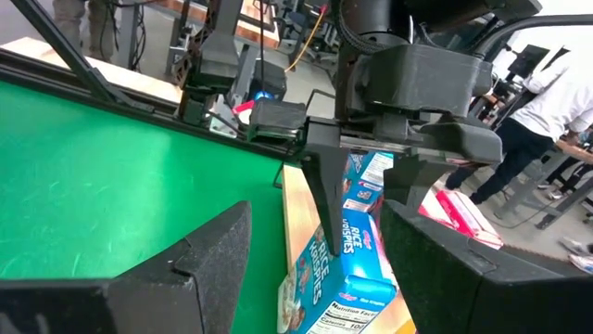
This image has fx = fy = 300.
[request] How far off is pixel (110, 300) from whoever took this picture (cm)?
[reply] It's 3.5 cm away.
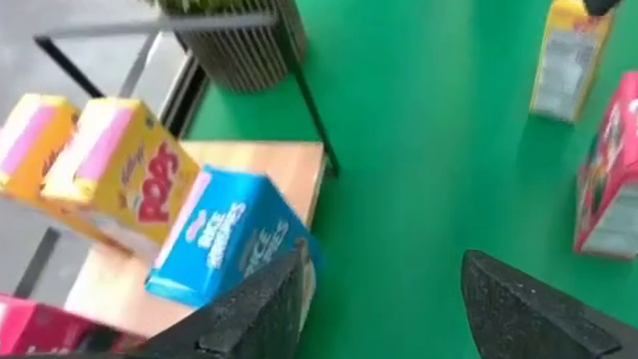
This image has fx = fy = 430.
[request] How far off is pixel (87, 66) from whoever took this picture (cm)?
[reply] It's 209.8 cm away.
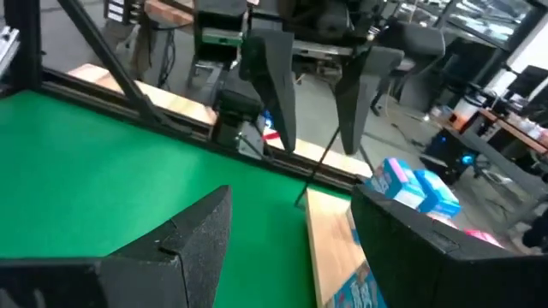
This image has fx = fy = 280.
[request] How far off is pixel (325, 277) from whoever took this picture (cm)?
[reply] It's 35.2 cm away.
